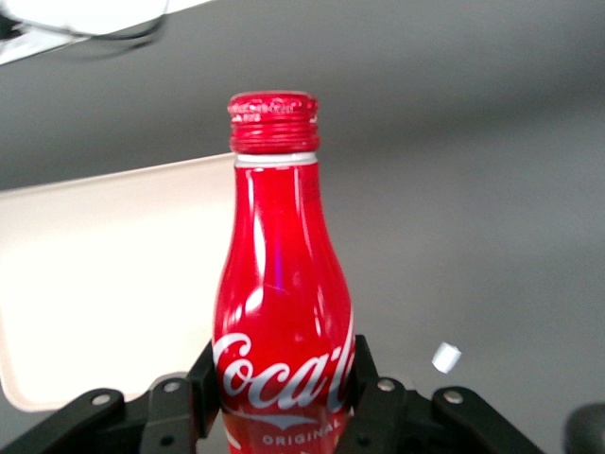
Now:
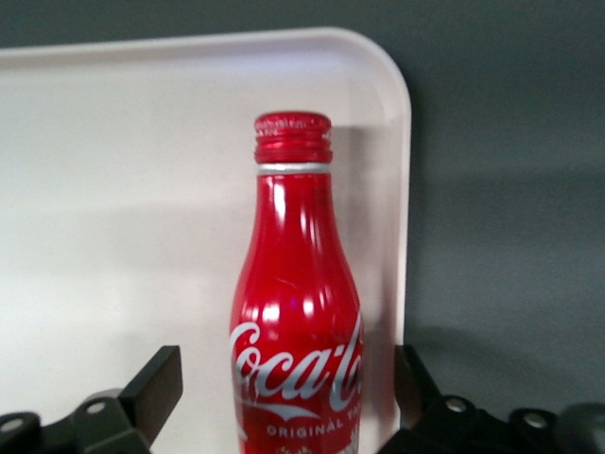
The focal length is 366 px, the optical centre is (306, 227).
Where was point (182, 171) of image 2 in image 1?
[187, 212]
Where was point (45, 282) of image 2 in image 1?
[126, 274]
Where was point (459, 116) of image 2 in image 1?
hidden
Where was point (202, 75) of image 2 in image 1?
[191, 169]
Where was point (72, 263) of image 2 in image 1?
[139, 262]
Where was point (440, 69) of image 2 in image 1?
hidden
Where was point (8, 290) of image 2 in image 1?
[108, 281]
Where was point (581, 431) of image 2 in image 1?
on the gripper
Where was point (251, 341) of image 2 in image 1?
moved
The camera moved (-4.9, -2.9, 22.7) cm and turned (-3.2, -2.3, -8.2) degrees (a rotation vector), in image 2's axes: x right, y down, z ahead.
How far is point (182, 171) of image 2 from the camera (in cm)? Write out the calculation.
In image 1: (187, 212)
Lens distortion: small
With the camera's turn undone = (187, 212) rotated by (3.2, 2.3, 8.2) degrees = (207, 176)
Parallax in x = 207 - 182 = 25 px
Pixels from centre = 207 - 306 = -99 px
Depth = (focal length * move right - pixels from centre * move ahead) / parallax = (366 * (-4.9) - (-99) * 22.7) / 25 = (-1793.4 - (-2247.3)) / 25 = 453.9 / 25 = 18.2 cm
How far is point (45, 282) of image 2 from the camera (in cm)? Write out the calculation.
In image 1: (126, 274)
Lens distortion: small
With the camera's turn undone = (126, 274) rotated by (3.2, 2.3, 8.2) degrees = (141, 228)
Parallax in x = 141 - 45 = 96 px
Pixels from centre = 141 - 306 = -165 px
Depth = (focal length * move right - pixels from centre * move ahead) / parallax = (366 * (-4.9) - (-165) * 22.7) / 96 = (-1793.4 - (-3745.5)) / 96 = 1952.1 / 96 = 20.3 cm
